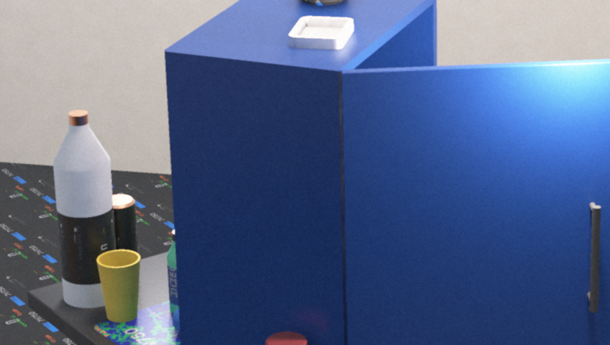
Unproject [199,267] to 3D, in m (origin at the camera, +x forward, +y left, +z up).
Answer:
(2.831, 0.146, -0.131)

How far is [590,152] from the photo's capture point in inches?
105.72

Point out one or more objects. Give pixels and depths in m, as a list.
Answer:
- bottle [83,211]: 3.167 m

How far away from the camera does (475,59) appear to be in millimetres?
5564

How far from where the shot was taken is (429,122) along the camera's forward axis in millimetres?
2660

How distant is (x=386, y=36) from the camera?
2787 millimetres

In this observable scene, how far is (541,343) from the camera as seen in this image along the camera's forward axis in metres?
2.786

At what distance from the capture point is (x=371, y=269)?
273.3cm

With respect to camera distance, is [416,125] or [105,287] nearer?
[416,125]

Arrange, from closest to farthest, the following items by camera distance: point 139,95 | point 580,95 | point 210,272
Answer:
point 580,95 → point 210,272 → point 139,95

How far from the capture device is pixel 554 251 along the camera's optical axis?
2736 mm

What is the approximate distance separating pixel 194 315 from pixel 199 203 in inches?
6.81

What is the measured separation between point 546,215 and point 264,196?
1.235ft

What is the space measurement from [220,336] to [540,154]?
526 mm

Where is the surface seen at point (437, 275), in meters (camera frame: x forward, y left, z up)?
(2.741, -0.177, -0.138)

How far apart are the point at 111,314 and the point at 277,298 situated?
46.2 centimetres

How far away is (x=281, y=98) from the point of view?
268.4 centimetres

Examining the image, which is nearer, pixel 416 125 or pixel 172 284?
pixel 416 125
